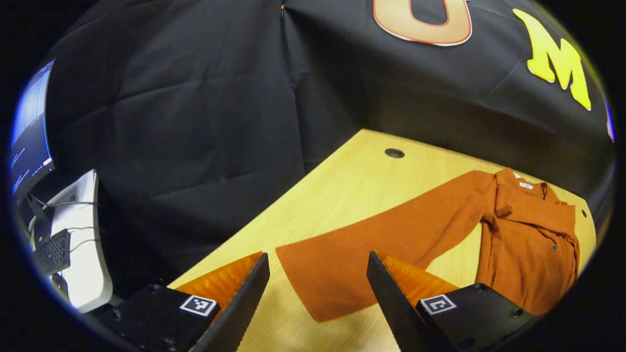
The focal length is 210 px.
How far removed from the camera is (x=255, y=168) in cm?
60.8

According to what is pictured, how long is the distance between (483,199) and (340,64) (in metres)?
0.517

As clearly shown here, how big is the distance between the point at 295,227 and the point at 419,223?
178 millimetres

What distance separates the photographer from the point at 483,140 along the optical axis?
0.398 meters

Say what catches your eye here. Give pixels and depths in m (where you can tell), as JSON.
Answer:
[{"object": "screen", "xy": [29, 125]}, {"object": "white stand", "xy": [85, 239]}, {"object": "pale yellow wood-grain bench", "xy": [335, 195], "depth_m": 0.332}, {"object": "rust-orange garment", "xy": [520, 239]}]

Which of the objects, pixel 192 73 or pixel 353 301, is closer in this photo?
pixel 353 301

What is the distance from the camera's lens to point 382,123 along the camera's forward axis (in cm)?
53.9

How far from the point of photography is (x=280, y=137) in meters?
0.608

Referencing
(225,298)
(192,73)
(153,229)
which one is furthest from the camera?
(153,229)

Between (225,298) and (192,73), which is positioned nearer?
(225,298)

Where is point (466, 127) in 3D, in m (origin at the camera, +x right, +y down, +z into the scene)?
(0.400, -0.145, 0.408)

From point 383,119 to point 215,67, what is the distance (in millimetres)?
496

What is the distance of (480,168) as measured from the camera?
39.6cm

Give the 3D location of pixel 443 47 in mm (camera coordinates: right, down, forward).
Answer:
(313, -355, 317)

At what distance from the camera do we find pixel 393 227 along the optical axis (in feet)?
0.847

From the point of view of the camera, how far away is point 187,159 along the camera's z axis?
492mm

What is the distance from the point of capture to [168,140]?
0.441 meters

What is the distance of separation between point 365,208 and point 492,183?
310mm
